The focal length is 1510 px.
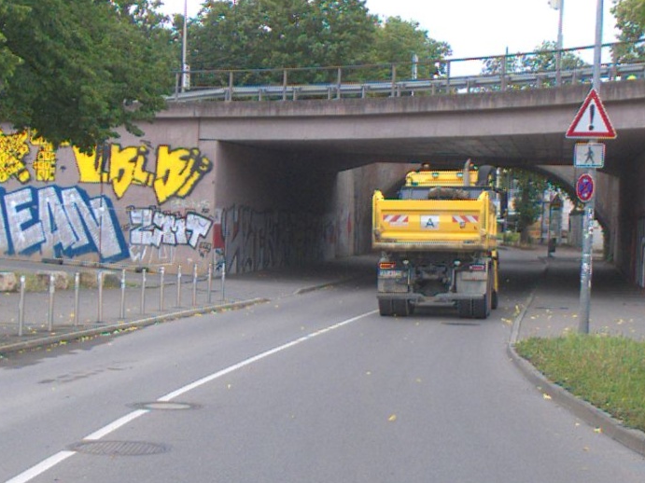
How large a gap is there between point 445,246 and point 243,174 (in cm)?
2264

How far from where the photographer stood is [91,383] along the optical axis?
16932 millimetres

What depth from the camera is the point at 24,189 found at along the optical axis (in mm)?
52998

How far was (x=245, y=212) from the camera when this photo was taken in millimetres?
55052

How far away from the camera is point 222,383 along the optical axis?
17.4m

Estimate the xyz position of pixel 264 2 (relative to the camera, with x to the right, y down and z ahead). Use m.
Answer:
(-3.06, -11.89, 78.45)

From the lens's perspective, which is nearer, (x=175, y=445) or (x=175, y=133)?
(x=175, y=445)

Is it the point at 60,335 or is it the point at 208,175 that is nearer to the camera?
the point at 60,335

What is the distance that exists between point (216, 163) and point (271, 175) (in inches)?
386

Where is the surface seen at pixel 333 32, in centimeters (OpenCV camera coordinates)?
(56, -1045, 7895)

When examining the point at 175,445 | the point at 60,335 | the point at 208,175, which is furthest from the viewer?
the point at 208,175

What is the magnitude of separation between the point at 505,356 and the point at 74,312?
10.9 meters

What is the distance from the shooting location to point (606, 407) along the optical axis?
1448 cm

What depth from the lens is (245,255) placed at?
55.5m

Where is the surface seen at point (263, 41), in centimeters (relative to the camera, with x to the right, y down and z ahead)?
(-312, -1010, 7958)

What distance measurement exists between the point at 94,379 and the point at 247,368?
2.67m

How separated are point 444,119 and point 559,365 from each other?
90.1 ft

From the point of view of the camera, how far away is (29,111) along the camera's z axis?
36.3 m

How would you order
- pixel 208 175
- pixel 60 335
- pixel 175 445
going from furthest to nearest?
pixel 208 175 → pixel 60 335 → pixel 175 445

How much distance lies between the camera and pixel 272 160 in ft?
197

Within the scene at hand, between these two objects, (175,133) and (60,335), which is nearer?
(60,335)

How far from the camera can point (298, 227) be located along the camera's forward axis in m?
66.3

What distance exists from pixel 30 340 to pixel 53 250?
3004 centimetres
